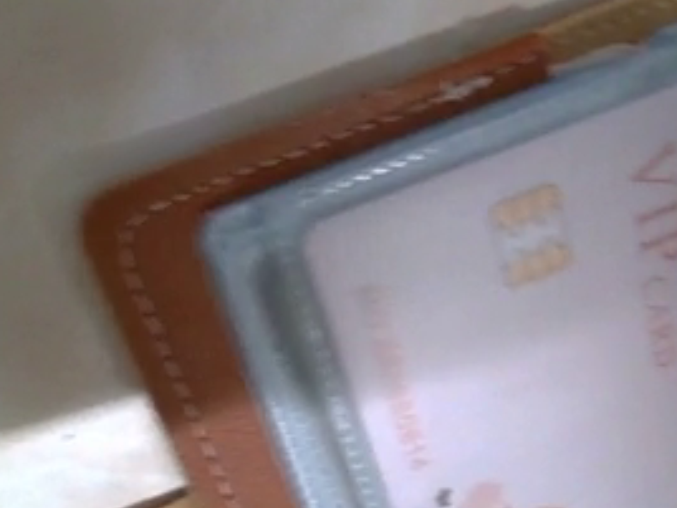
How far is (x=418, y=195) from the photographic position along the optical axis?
114 millimetres

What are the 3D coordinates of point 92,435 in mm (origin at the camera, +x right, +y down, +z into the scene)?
(-29, 22, 121)

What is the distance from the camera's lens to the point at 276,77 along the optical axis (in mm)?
114

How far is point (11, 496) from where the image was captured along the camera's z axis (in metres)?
0.120

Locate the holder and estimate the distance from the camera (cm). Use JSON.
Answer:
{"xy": [155, 289], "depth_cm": 11.3}

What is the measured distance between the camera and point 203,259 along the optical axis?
0.113m

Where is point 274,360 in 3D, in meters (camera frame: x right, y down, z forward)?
(-0.007, 0.013, 0.117)

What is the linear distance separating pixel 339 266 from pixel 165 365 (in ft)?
0.076

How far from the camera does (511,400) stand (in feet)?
0.413

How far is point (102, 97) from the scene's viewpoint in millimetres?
109

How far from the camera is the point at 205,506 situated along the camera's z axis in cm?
12.4

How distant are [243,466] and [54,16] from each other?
5.5 cm

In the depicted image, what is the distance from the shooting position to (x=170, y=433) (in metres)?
0.119

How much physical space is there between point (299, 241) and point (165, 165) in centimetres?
1.7

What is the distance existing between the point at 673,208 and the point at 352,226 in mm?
42
